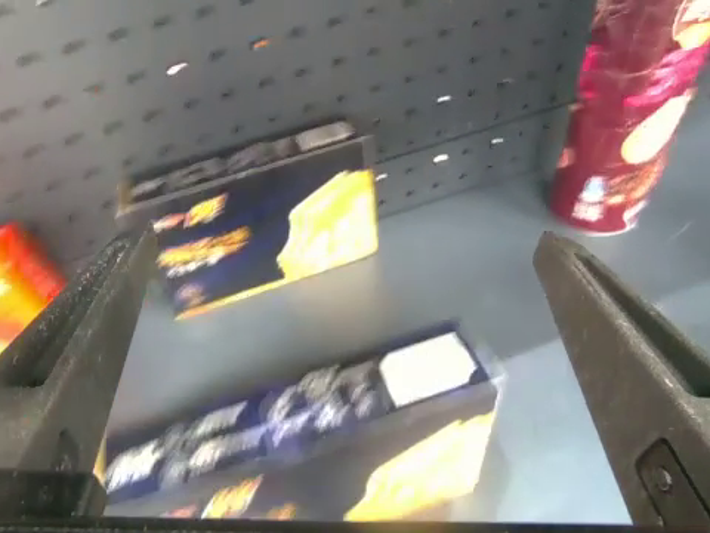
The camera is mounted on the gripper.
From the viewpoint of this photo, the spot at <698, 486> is 7.6cm away.
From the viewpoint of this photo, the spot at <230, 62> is 31.1cm away.
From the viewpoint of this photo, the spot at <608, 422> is 10.0cm away.
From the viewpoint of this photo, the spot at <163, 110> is 31.1cm away.
